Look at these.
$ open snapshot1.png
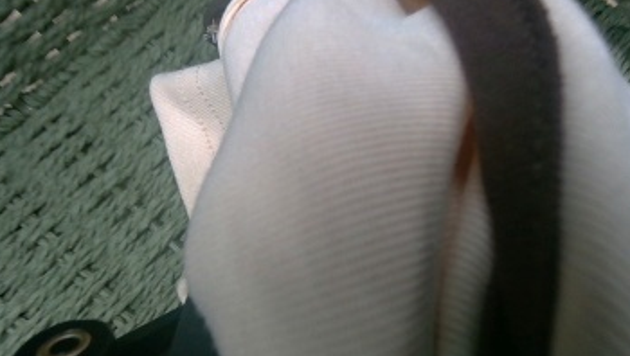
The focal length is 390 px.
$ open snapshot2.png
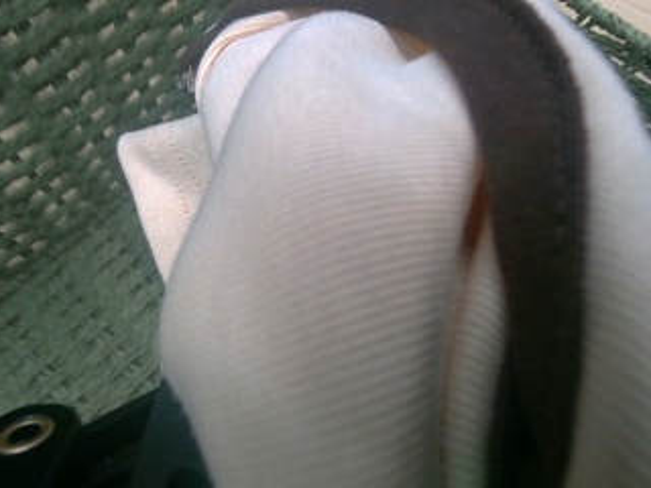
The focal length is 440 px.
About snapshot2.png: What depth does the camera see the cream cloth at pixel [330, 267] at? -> 2.1 inches.
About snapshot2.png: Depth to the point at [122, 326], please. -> 7.2 inches.
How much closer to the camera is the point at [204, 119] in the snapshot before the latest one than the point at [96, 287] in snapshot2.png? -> 3.1 inches.
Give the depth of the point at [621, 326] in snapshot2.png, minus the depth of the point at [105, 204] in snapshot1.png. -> -3.5 inches.
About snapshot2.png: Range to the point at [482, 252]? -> 2.3 inches.
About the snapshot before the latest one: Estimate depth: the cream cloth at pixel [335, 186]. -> 2.1 inches.
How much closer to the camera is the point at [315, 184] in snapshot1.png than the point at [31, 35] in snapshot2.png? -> 2.9 inches.
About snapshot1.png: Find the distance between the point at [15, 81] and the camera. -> 5.5 inches.
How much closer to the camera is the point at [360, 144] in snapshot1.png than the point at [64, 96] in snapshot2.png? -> 3.7 inches.
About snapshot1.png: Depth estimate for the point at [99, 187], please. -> 5.5 inches.
